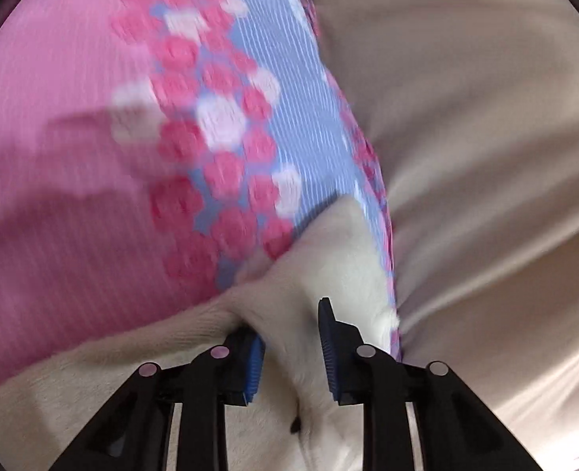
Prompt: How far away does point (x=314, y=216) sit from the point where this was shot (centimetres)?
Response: 20

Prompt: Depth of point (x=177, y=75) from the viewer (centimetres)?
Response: 11

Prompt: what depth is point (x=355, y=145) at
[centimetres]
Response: 31

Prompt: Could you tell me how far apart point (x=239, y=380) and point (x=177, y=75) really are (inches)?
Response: 6

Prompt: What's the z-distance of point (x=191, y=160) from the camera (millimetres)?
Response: 118

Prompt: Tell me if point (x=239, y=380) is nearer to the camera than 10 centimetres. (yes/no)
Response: Yes

